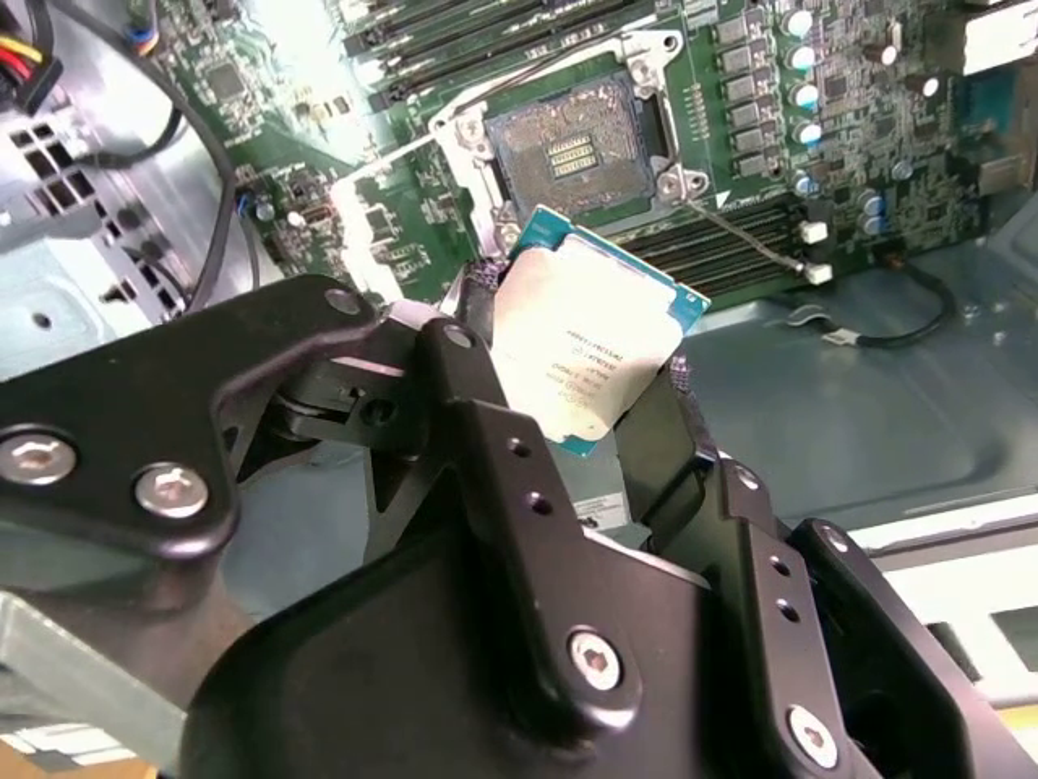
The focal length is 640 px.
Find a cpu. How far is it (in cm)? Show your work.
Position in the image: (587, 341)
Edges: (496, 291), (650, 381)
Apparent size = sqrt((650 - 496)**2 + (381 - 291)**2) = 178 px
Physical size ~ 4.3 cm
Depth = focal length * physical size / apparent size = 640 * 4.3 / 178 = 15.5 cm
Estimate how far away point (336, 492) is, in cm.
29.2
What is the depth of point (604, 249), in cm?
14.0
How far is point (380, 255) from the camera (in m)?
0.293
